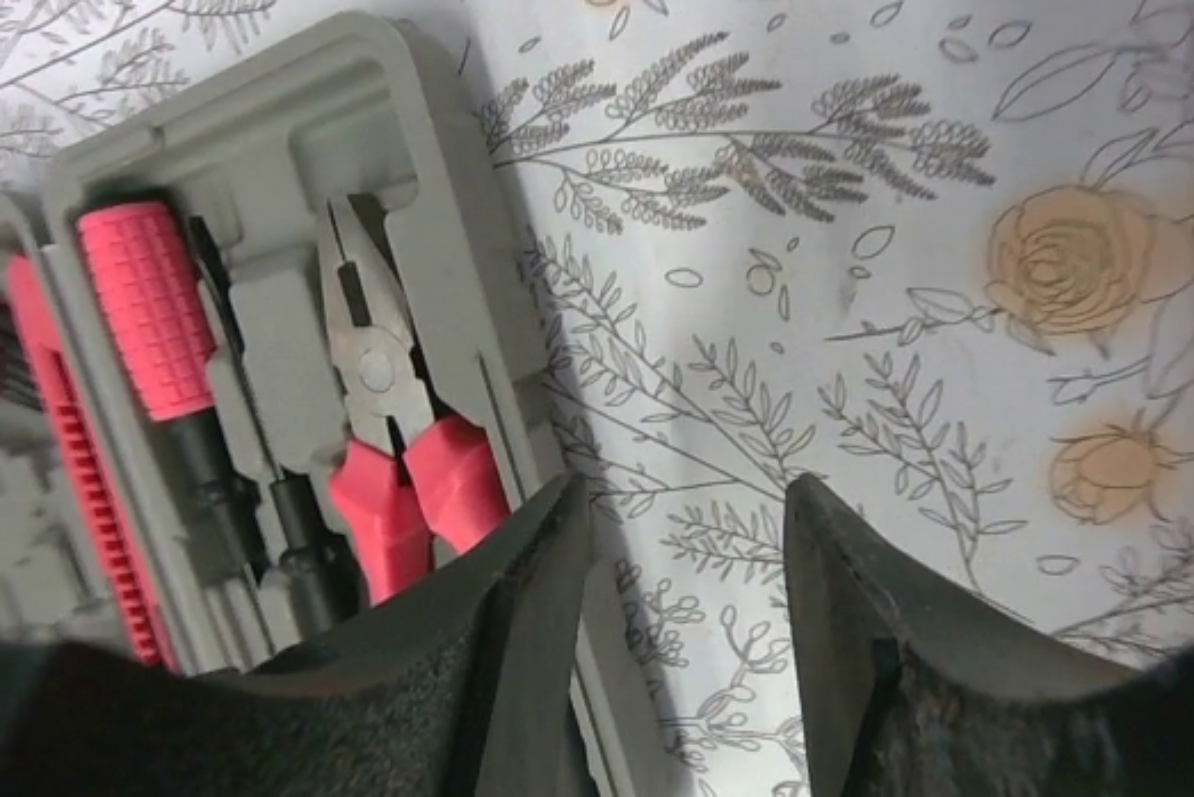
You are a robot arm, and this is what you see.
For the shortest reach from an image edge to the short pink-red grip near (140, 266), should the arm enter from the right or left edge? left
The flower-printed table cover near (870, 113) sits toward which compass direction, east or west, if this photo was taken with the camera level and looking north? east
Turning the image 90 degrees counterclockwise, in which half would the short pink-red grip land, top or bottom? bottom
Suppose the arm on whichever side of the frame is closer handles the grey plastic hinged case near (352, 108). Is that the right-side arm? no
